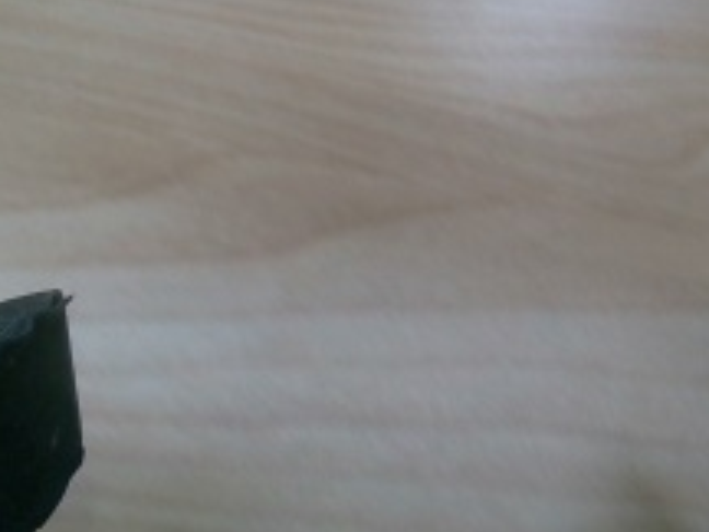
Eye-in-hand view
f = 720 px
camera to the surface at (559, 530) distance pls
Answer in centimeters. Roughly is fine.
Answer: 11 centimeters
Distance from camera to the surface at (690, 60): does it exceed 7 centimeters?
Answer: yes
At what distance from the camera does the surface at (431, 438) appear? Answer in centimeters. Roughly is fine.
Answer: 12 centimeters
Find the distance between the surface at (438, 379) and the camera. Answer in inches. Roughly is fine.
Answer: 5 inches
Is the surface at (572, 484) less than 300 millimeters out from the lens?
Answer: yes
